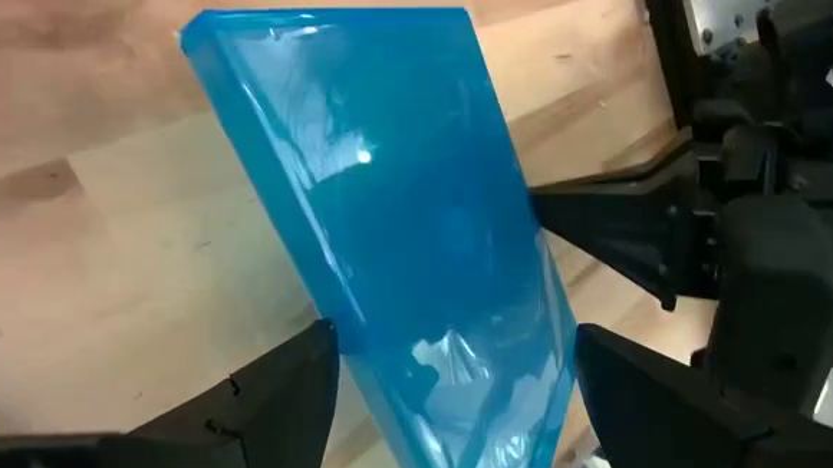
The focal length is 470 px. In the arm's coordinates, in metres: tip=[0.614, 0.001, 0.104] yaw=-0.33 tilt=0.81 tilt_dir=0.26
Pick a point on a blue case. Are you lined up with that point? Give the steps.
Blue case: at (349, 88)
Spot straight below the gripper: (406, 336)
Offset right in the picture ≈ -0.017 m
Offset up in the picture ≈ 0.065 m
Picture right, in the arm's axes = (cos(yaw), sin(yaw)) = (cos(-0.33), sin(-0.33)) = (0.946, -0.324)
Picture up, in the arm's axes = (-sin(yaw), cos(yaw)) = (0.324, 0.946)
Move = offset right · picture right + offset up · picture up = -0.017 · (0.946, -0.324) + 0.065 · (0.324, 0.946) = (0.005, 0.067) m
New position = tip + move = (0.614, 0.001) + (0.005, 0.067) = (0.619, 0.068) m
Distance to move = √(0.005² + 0.067²) = 0.067 m
Lined up (within 0.02 m)? 0.067 ≥ 0.02, so no
